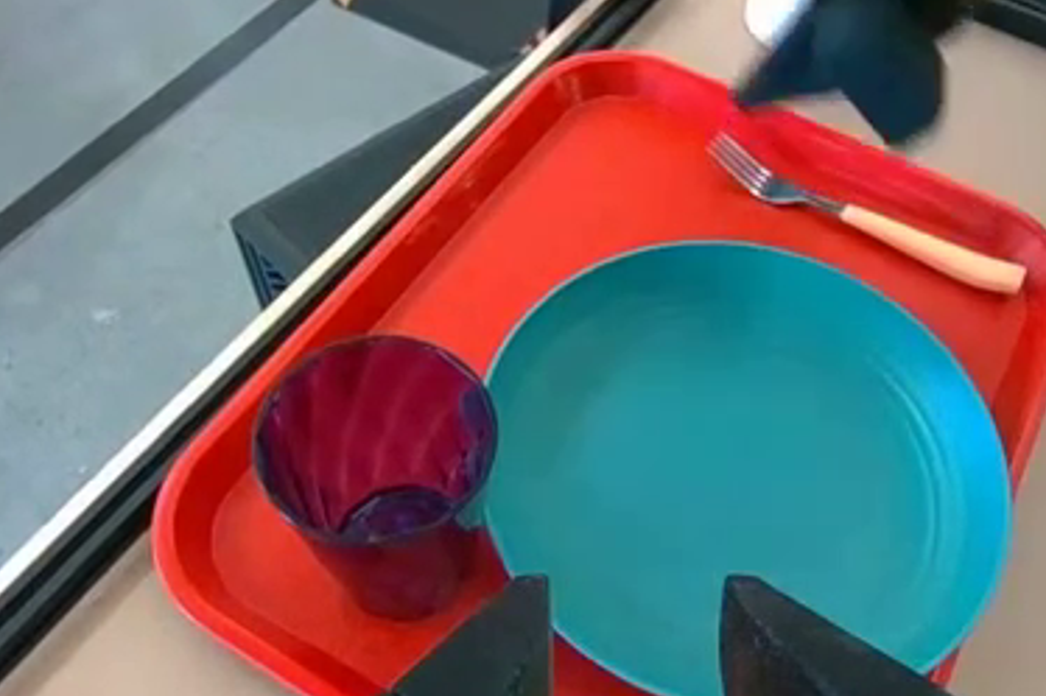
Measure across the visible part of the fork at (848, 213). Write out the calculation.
Actual size ≈ 20.1 cm
Opposite edges: (710, 152), (1017, 288)
Size in pixels = sqrt((1017 - 710)^2 + (288 - 152)^2) = 336 px
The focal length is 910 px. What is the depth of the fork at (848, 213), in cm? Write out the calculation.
Distance = focal length * actual size / size in pixels = 910 * 20.1 / 336 = 54.4 cm
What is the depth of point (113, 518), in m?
0.432
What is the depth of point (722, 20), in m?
0.660
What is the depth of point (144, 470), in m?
0.448
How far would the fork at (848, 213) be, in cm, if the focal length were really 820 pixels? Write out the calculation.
Distance = focal length * actual size / size in pixels = 820 * 20.1 / 336 = 49.1 cm
